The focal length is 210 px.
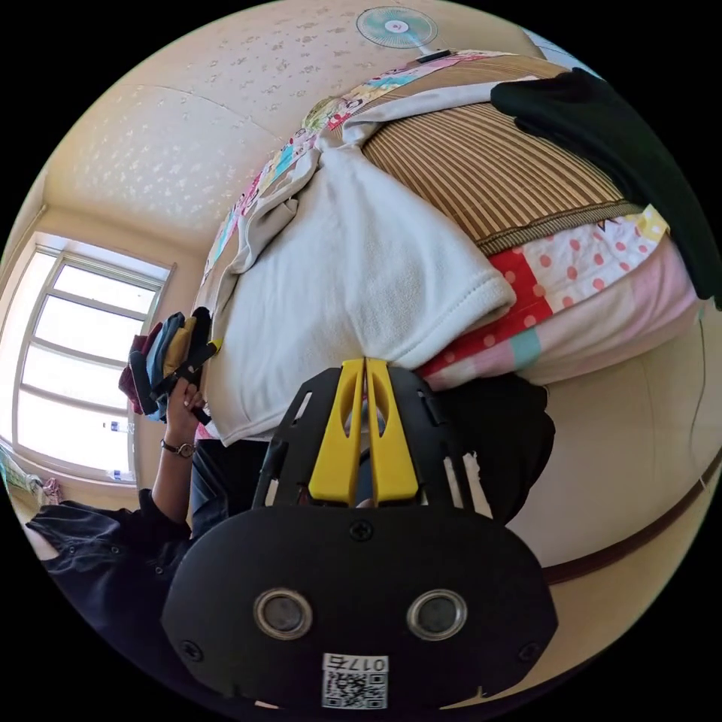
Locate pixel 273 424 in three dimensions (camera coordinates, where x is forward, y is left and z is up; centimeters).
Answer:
(31.2, 13.9, -9.0)

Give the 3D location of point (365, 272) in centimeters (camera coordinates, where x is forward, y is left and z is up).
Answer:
(20.7, -0.5, 9.8)

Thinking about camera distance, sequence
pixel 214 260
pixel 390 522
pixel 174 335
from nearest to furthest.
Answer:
1. pixel 390 522
2. pixel 174 335
3. pixel 214 260

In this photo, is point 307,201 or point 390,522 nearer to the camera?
point 390,522

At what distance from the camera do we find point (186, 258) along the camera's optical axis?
1.62 m

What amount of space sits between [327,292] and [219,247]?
1.46m

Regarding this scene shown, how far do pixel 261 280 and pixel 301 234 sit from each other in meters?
0.13

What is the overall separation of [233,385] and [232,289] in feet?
0.93

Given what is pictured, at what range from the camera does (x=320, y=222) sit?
0.29 meters

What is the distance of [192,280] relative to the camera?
5.462 ft

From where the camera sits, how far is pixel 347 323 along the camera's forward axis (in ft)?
0.70

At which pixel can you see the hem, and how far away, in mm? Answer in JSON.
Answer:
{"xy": [418, 349], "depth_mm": 174}

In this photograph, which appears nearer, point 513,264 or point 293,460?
point 293,460

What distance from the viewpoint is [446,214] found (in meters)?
0.17

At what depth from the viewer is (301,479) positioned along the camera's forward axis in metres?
0.06

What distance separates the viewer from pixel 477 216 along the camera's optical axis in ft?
0.50

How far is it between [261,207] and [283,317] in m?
0.27

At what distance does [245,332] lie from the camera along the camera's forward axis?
0.38 m
